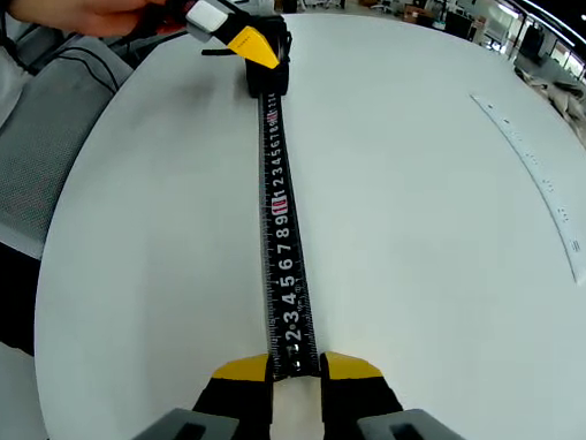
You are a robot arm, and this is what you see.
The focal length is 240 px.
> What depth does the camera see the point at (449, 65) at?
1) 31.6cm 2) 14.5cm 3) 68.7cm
1)
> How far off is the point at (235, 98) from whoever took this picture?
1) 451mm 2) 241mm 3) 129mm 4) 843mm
2)
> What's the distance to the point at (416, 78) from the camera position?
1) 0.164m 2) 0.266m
2)
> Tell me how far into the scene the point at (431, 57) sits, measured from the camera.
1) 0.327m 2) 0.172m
1)
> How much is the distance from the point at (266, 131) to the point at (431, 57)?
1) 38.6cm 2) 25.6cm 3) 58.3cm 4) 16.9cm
1)
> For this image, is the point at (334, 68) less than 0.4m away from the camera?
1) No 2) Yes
2)
